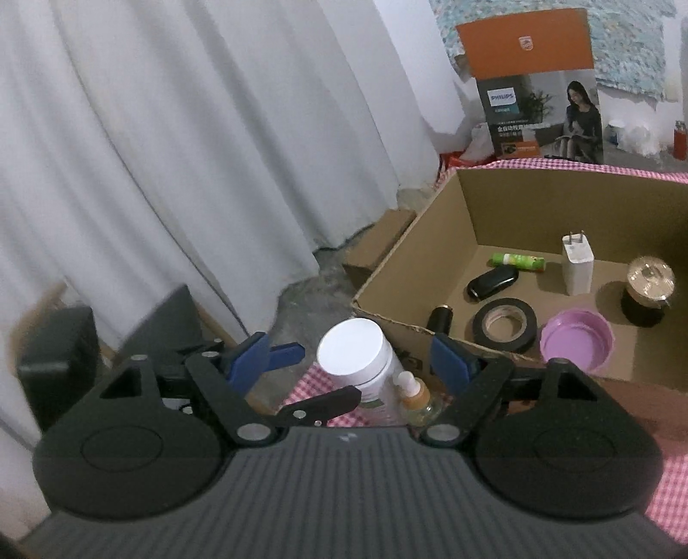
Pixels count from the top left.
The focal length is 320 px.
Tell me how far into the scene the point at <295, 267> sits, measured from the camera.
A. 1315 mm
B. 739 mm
A
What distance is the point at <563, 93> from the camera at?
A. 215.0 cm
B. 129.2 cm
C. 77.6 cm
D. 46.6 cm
C
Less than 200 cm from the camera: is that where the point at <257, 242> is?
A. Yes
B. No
A
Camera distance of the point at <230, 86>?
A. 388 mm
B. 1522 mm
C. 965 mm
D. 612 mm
C
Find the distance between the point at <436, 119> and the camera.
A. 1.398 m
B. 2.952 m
A
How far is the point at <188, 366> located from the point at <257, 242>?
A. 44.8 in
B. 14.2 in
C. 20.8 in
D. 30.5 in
A
